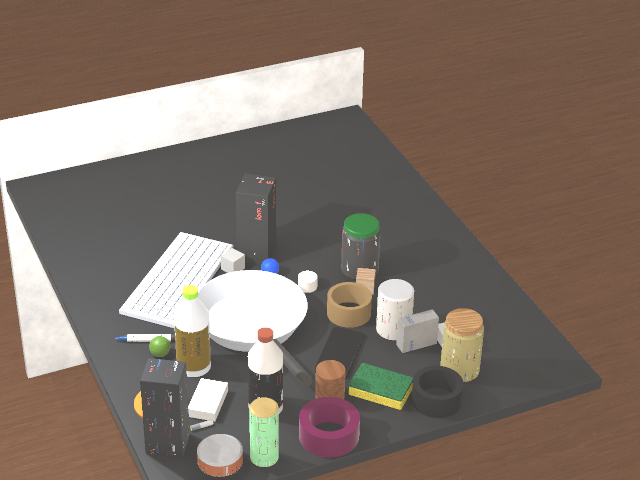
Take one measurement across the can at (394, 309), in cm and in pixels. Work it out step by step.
Actual span ~ 12.5 cm
Endpoints: (393, 339), (396, 279)
Span in the image = sqrt((396 - 393)**2 + (339 - 279)**2) = 60 px
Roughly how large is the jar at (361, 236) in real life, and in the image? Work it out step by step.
Actual span ~ 11.7 cm
Endpoints: (360, 267), (362, 213)
Span in the image = sqrt((362 - 360)**2 + (267 - 213)**2) = 54 px
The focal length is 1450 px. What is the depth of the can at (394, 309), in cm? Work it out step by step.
Depth = focal length * actual span / span in the image = 1450 * 12.5 / 60 = 302.1 cm
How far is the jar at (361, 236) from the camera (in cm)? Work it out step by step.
Depth = focal length * actual span / span in the image = 1450 * 11.7 / 54 = 314.2 cm
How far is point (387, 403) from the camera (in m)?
2.827
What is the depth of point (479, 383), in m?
2.892
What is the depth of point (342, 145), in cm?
359.4
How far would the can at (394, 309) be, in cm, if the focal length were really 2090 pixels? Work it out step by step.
Depth = focal length * actual span / span in the image = 2090 * 12.5 / 60 = 435.4 cm
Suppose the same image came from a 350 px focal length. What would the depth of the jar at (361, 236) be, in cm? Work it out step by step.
Depth = focal length * actual span / span in the image = 350 * 11.7 / 54 = 75.8 cm
